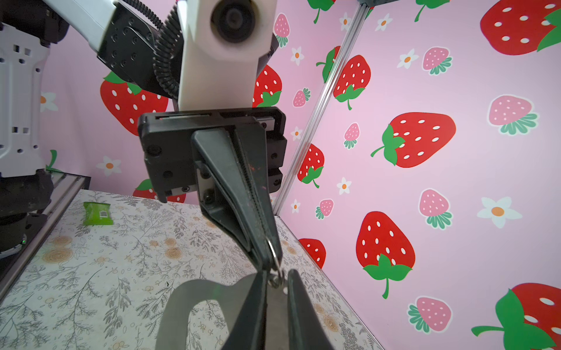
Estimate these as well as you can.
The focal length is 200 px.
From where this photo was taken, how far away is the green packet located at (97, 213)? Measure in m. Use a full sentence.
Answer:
The depth of the green packet located at (97, 213) is 0.481 m.
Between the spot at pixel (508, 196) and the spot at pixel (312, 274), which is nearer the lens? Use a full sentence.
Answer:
Of the two, the spot at pixel (312, 274) and the spot at pixel (508, 196), the one nearest the camera is the spot at pixel (508, 196).
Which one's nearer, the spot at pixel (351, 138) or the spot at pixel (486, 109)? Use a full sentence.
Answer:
Between the spot at pixel (351, 138) and the spot at pixel (486, 109), the lens is nearest to the spot at pixel (486, 109).
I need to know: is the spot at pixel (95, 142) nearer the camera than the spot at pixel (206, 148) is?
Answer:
no
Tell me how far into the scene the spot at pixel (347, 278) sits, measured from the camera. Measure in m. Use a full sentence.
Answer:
The scene depth at the spot at pixel (347, 278) is 0.651 m.
